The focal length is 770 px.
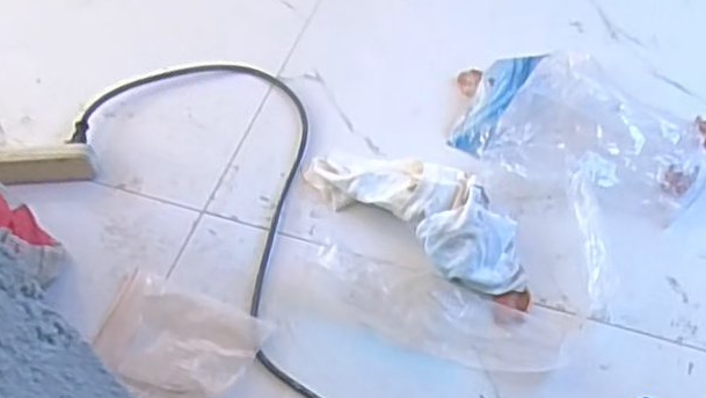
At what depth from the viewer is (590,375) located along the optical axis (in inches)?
30.56

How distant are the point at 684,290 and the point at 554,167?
0.206 m

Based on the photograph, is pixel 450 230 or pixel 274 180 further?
pixel 274 180

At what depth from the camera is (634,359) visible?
0.784 metres

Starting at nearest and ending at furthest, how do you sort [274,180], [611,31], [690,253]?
[690,253] < [274,180] < [611,31]

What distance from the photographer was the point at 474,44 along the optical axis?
107.5 centimetres

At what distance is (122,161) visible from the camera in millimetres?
978

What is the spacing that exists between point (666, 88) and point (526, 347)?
436 millimetres

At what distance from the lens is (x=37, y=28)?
109.3 centimetres

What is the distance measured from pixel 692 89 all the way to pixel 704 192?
0.170 meters

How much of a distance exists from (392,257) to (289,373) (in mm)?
167

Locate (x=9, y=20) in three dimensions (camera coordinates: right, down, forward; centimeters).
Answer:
(-44.7, -23.1, 110.7)

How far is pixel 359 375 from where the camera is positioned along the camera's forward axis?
31.34 inches

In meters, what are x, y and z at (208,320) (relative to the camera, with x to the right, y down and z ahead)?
(-0.152, 0.133, 0.837)

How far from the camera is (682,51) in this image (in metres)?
1.038

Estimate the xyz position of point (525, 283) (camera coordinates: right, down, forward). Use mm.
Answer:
(195, 95, 838)

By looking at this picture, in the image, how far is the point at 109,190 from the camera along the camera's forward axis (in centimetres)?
95.8

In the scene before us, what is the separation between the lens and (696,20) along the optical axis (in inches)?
42.37

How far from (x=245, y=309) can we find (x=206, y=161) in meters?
0.218

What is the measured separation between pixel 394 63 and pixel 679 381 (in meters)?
0.556

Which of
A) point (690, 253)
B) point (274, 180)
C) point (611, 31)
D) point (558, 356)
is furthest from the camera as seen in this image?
point (611, 31)

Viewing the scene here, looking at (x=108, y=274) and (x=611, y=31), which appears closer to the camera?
(x=108, y=274)

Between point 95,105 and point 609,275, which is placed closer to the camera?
point 609,275
